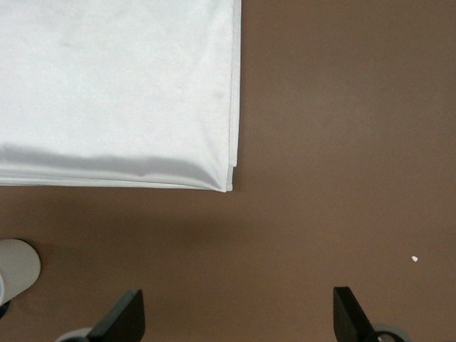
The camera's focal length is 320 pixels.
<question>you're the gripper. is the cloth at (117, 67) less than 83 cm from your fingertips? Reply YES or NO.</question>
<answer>YES</answer>
